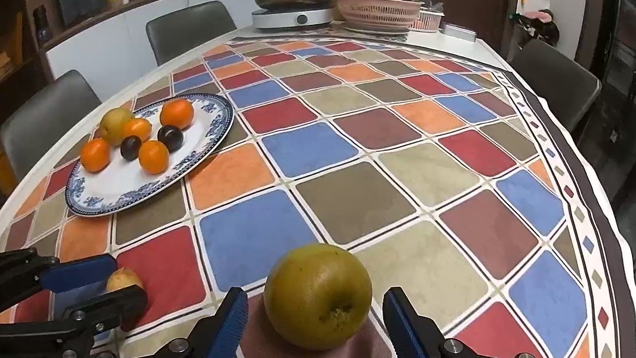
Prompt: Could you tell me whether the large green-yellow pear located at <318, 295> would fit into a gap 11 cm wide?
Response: Yep

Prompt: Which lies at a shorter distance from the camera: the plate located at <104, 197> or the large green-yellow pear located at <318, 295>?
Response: The large green-yellow pear

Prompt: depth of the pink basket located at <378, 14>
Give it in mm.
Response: About 509 mm

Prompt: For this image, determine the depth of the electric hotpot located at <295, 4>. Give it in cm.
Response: About 57.6 cm

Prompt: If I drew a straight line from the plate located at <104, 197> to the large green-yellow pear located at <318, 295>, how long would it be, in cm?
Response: About 22.9 cm

